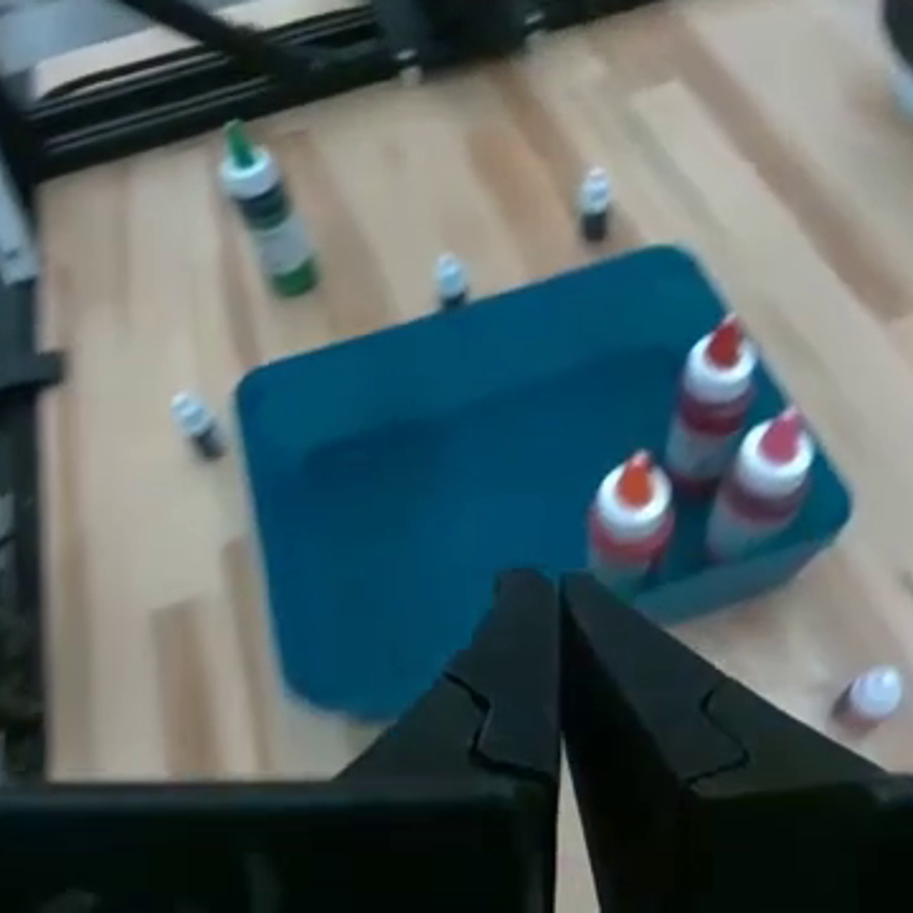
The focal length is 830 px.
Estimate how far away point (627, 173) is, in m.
0.58
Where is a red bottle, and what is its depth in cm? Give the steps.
Location: (716, 379)
Edge pixels: (680, 398), (744, 413)
Size in the image = sqrt((744 - 680)^2 + (413 - 398)^2) = 66 px
Actual size: about 2.9 cm
Distance = focal length * actual size / size in the image = 830 * 2.9 / 66 = 36.5 cm
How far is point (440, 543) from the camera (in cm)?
44.0
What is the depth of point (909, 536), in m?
0.41
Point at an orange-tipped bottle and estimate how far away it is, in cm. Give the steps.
Location: (632, 511)
Edge pixels: (589, 523), (673, 523)
Size in the image = 673 - 589 = 84 px
Actual size: about 3.4 cm
Distance = focal length * actual size / size in the image = 830 * 3.4 / 84 = 33.6 cm
